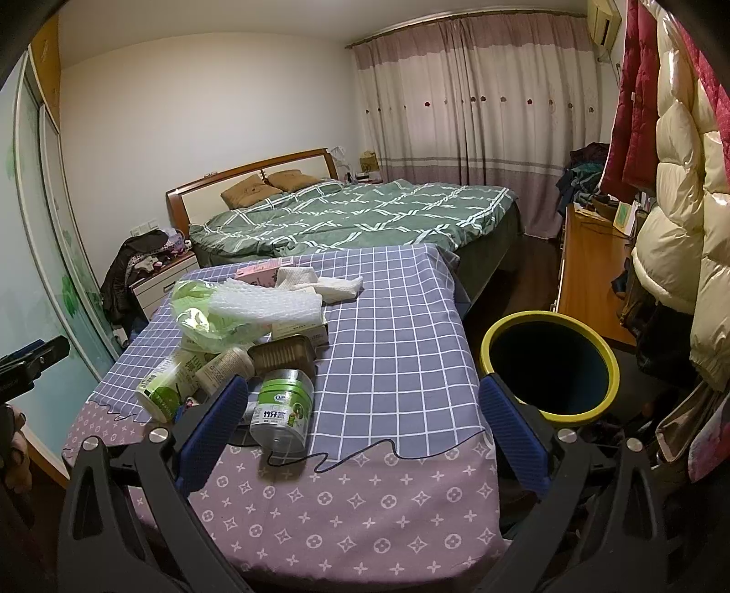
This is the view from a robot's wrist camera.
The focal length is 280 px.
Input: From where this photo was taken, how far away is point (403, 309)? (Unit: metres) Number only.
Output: 0.412
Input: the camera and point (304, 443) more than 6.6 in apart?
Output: yes
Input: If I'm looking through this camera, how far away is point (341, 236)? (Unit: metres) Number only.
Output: 1.293
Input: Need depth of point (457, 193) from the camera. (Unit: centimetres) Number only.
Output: 185.9
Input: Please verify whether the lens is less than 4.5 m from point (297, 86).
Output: yes
